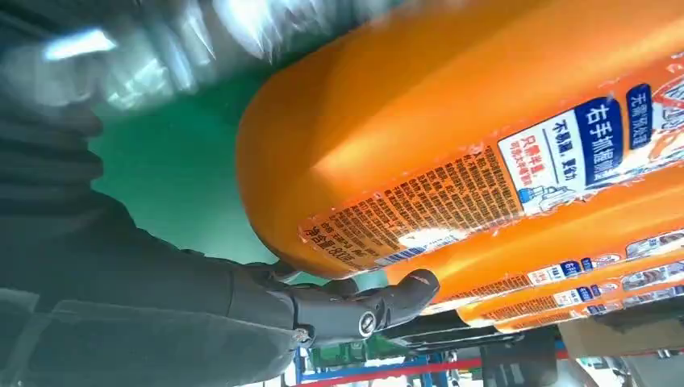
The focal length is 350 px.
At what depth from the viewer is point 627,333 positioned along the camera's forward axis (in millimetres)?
764

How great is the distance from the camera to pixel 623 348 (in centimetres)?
77.2

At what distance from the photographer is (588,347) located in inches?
32.10

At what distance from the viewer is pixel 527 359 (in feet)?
4.671
